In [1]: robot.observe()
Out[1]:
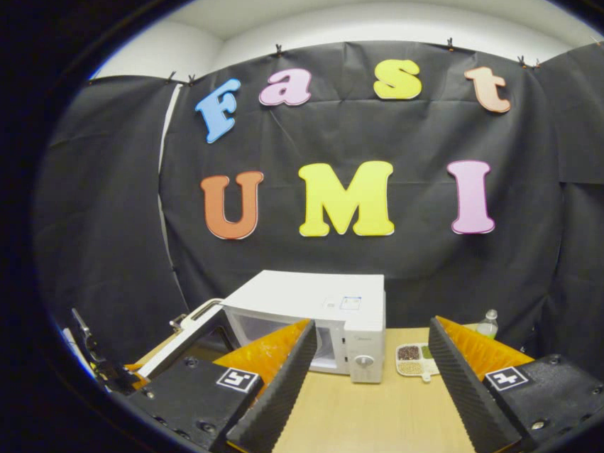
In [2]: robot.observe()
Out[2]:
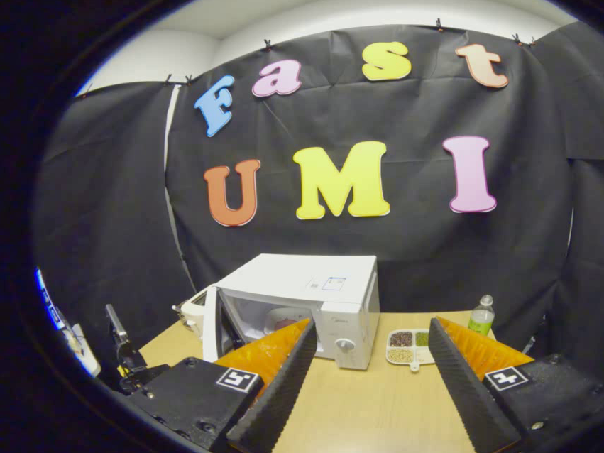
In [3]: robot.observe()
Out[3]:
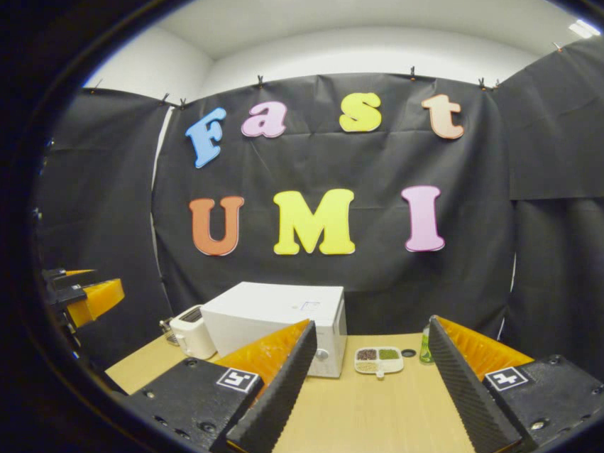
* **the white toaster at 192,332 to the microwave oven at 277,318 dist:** 0.344 meters
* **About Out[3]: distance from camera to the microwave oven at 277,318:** 0.569 meters
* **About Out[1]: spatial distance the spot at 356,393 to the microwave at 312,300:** 0.313 meters
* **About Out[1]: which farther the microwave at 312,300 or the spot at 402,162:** The spot at 402,162
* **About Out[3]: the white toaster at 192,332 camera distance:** 0.630 meters
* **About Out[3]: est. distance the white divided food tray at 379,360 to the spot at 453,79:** 1.515 meters
